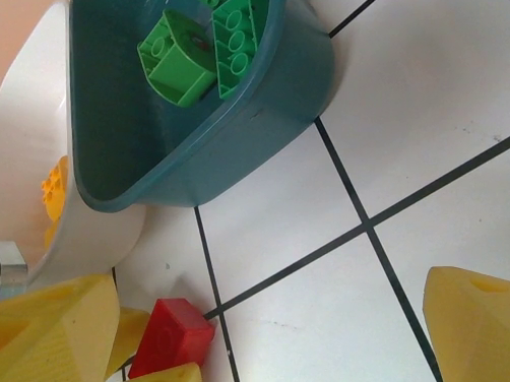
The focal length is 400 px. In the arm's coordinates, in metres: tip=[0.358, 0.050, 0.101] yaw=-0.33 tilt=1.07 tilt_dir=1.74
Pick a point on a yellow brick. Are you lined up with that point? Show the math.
Yellow brick: pixel (56, 185)
Spot straight below the gripper: (421, 301)
Error right in the image ≈ -0.293 m
Error up in the image ≈ 0.105 m
Image right, in the arm's axes = (cos(yaw), sin(yaw)) = (cos(-0.33), sin(-0.33)) = (0.946, -0.324)
Image up, in the arm's axes = (-sin(yaw), cos(yaw)) = (0.324, 0.946)
Move = error right × image right + error up × image up = -0.293 × (0.946, -0.324) + 0.105 × (0.324, 0.946) = (-0.243, 0.194) m
New position = tip + move = (0.358, 0.050) + (-0.243, 0.194) = (0.115, 0.244) m
Length of the move = √((-0.243)² + 0.194²) = 0.311 m
Lined up (within 0.02 m)? 0.311 ≥ 0.02, so no
